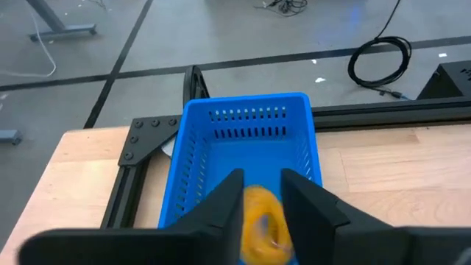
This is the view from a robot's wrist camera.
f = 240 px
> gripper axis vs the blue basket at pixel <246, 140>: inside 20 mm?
No
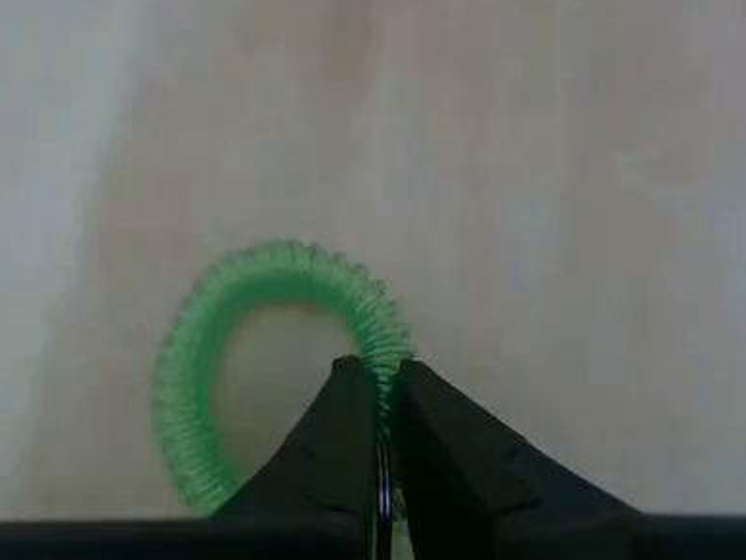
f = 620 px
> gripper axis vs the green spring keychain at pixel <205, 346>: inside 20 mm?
No
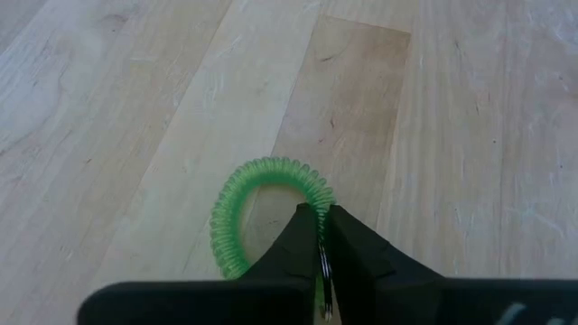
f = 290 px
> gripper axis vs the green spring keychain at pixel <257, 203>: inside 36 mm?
Yes
